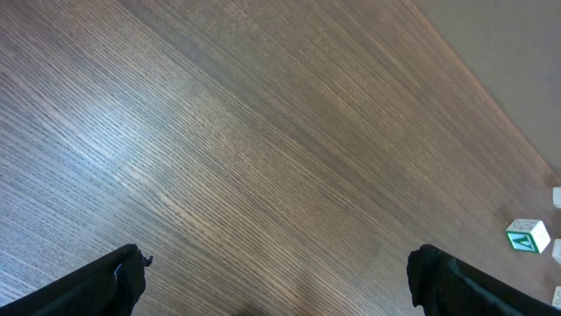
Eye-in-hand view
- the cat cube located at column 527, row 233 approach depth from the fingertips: 7.8 in
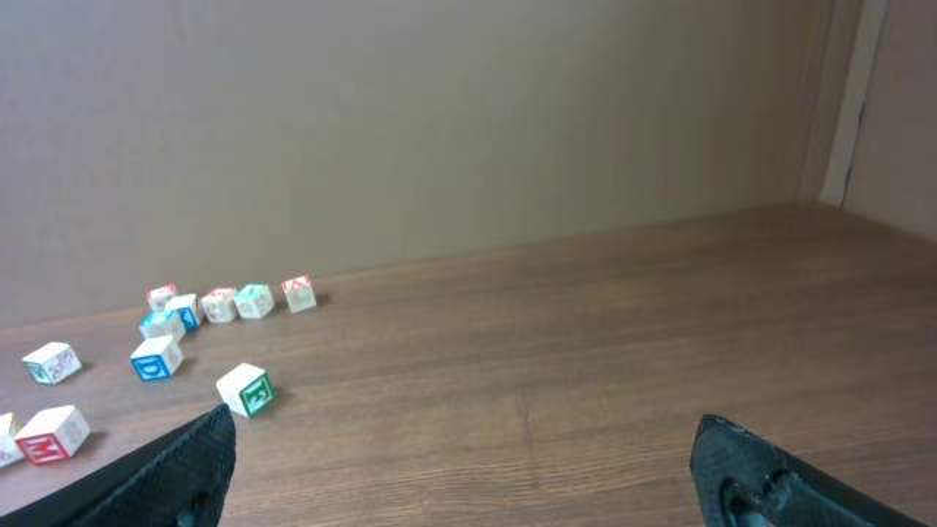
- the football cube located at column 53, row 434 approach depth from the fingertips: 8.1 in
